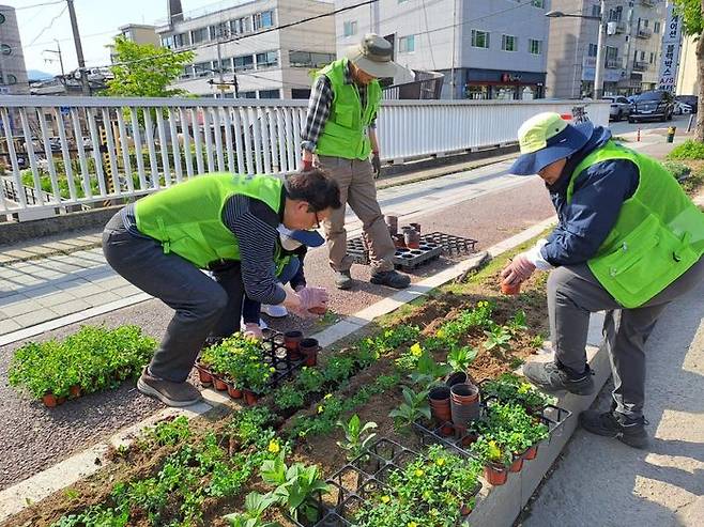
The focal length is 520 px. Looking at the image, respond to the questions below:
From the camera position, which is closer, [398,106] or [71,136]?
[71,136]

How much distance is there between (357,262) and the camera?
203 inches

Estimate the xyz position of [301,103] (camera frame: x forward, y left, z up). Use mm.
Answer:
(8727, 850, 2684)

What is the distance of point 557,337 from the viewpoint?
260cm

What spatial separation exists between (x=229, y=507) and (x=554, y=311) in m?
1.72

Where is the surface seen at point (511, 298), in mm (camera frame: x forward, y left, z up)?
(4043, -1239, -274)

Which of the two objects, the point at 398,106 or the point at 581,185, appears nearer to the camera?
the point at 581,185

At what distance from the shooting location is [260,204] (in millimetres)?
2547

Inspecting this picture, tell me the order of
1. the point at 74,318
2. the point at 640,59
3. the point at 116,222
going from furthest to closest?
the point at 640,59
the point at 74,318
the point at 116,222

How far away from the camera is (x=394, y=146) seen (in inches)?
438

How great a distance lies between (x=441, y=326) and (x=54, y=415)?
2.34 metres

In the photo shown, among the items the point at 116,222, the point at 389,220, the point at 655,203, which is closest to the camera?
the point at 655,203

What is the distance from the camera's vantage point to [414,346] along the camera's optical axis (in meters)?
2.97

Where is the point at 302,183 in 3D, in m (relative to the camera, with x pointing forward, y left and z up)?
(2.53, 0.24, 0.39)

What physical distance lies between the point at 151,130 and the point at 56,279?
274 cm

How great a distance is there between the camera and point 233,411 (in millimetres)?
2719

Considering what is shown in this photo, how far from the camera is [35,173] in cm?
582

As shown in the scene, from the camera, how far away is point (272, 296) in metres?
2.67

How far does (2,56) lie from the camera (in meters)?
50.8

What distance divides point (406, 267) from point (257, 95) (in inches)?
1960

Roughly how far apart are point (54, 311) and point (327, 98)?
2.71 meters

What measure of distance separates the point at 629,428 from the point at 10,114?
634 centimetres

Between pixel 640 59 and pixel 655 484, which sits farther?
pixel 640 59
